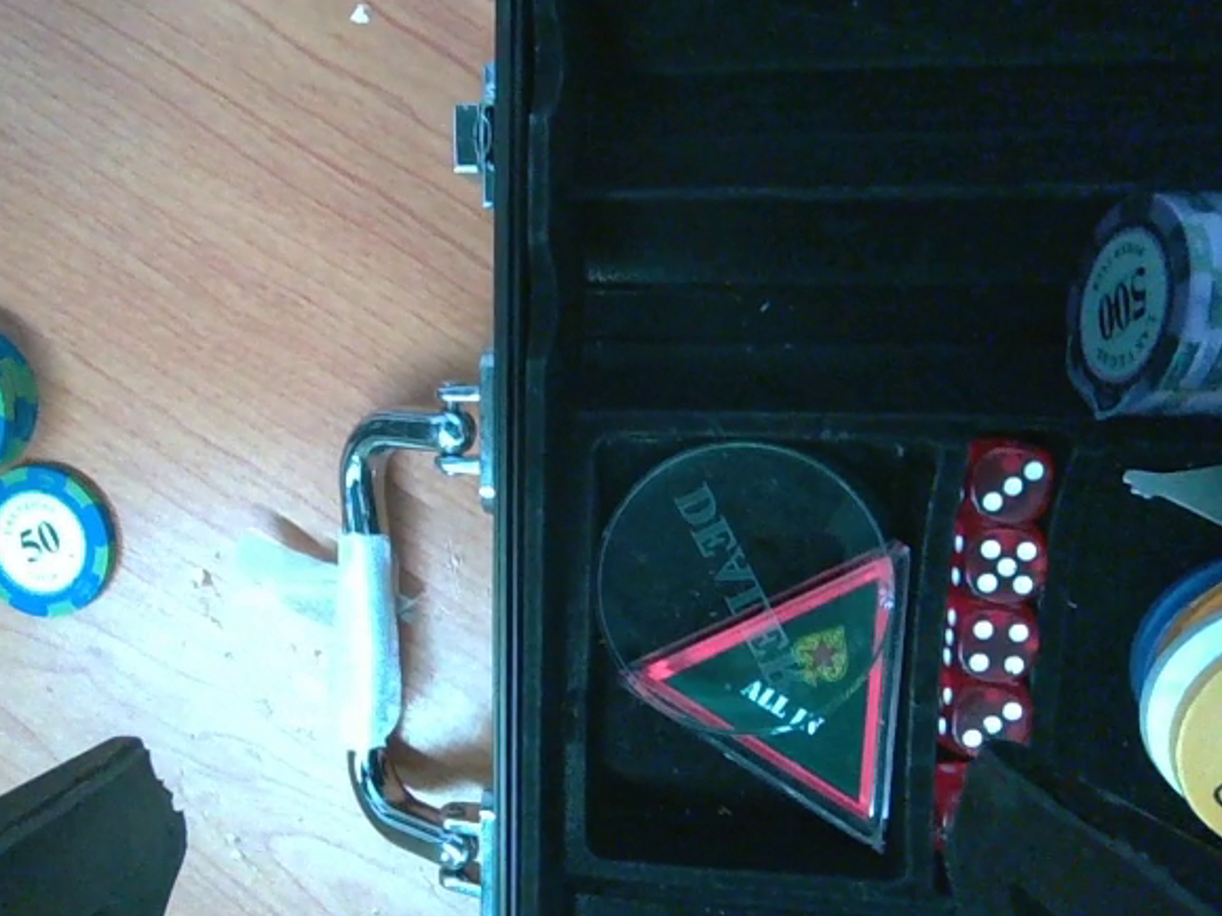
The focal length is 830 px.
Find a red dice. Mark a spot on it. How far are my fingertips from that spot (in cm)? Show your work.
Where the fingertips would meet: at (558, 781), depth ≈ 9.5 cm
Red dice: at (1009, 484), depth ≈ 16.2 cm
Ahead = object depth − fingertip depth = 16.2 − 9.5 = 6.7 cm
Right of the fingertips ≈ 9.0 cm
Down from the fingertips ≈ -3.5 cm
Total distance = √(ahead² + right² + down²) = √(6.7² + 9.0² + (-3.5)²) = 11.8 cm
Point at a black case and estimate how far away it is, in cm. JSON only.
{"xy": [798, 214], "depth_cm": 16.7}
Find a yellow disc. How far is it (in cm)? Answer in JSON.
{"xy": [1189, 748], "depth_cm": 16.1}
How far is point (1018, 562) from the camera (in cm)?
16.4
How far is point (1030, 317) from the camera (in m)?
0.172
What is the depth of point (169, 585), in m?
0.212
